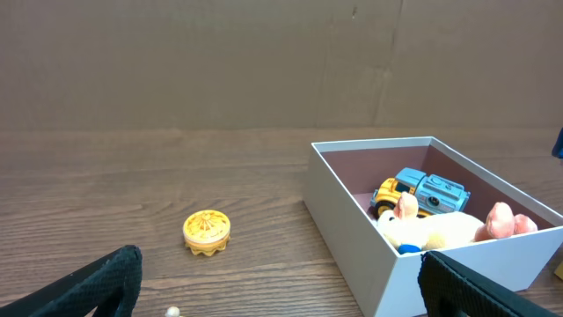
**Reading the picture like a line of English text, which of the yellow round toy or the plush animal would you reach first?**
the yellow round toy

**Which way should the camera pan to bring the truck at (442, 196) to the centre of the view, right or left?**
right

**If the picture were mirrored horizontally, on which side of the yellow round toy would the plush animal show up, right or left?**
left

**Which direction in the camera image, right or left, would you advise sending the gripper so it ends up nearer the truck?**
right

